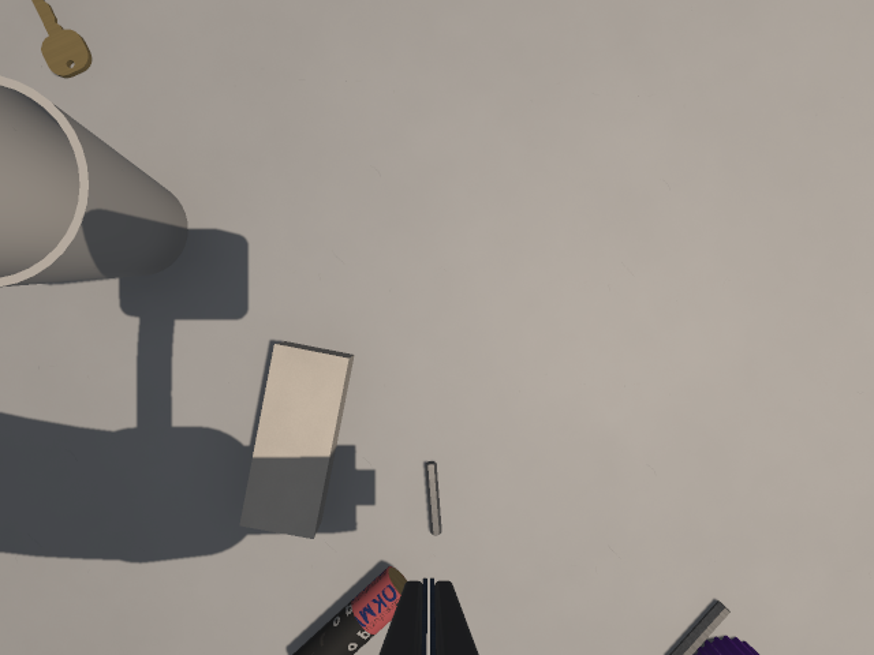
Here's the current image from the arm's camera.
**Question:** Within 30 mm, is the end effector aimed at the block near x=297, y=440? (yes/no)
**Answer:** no

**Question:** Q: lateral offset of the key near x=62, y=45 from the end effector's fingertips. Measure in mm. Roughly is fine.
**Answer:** 189 left

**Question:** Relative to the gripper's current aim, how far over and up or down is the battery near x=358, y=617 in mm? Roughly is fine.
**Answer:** 36 left / 66 down

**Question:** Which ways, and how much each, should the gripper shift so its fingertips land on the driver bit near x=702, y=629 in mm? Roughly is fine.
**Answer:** 151 right / 85 down / 108 forward

